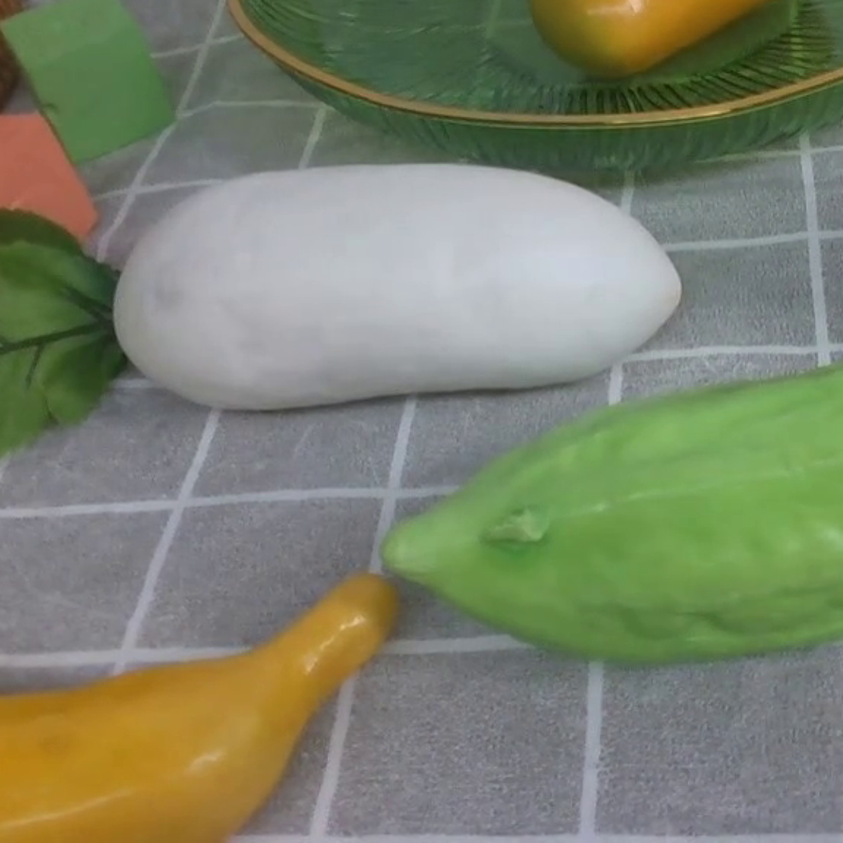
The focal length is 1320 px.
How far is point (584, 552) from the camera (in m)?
0.228
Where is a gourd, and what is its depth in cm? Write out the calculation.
Position in the image: (761, 508)
Endpoints: (718, 386), (770, 653)
Size in the image = sqrt((770 - 718)**2 + (653 - 386)**2) = 272 px
Real size ~ 4.8 cm
Distance from the camera = focal length * real size / size in the image = 1320 * 4.8 / 272 = 23.3 cm
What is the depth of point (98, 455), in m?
0.316
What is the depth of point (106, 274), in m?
0.322
